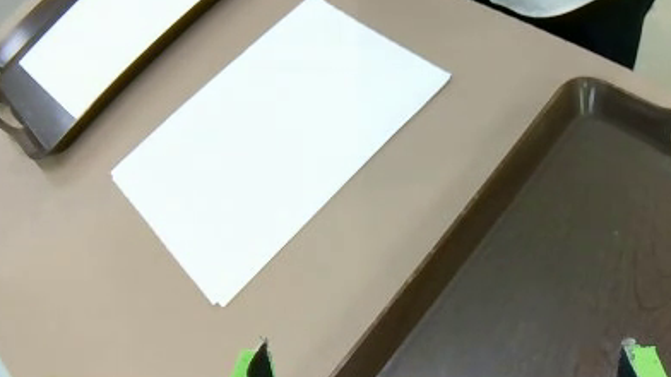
the white sheet at pixel <237, 172> width, estimated: 308mm.
estimated depth of the white sheet at pixel <237, 172>: 605mm.
